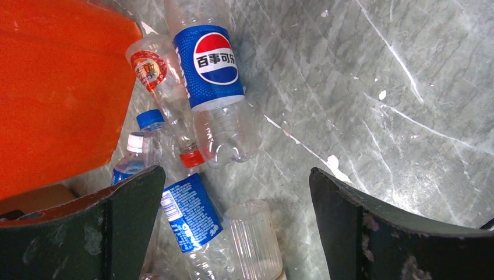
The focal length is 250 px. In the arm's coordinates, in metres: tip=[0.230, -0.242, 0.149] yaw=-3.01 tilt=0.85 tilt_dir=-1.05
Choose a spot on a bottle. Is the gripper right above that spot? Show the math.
Bottle: at (227, 135)
Spot straight below the gripper: (291, 144)
Gap right in the image ≈ -0.052 m
Gap up in the image ≈ 0.012 m
Image right, in the arm's axes = (cos(yaw), sin(yaw)) = (cos(-3.01), sin(-3.01)) = (-0.991, -0.131)
Image up, in the arm's axes = (-sin(yaw), cos(yaw)) = (0.131, -0.991)
Move = gap right * image right + gap up * image up = -0.052 * (-0.991, -0.131) + 0.012 * (0.131, -0.991) = (0.053, -0.005) m
Goal = tip + move = (0.230, -0.242) + (0.053, -0.005) = (0.283, -0.247) m
Distance to move = sqrt(0.053^2 + (-0.005)^2) = 0.053 m
Lined up (within 0.02 m)? 0.053 >= 0.02, so no
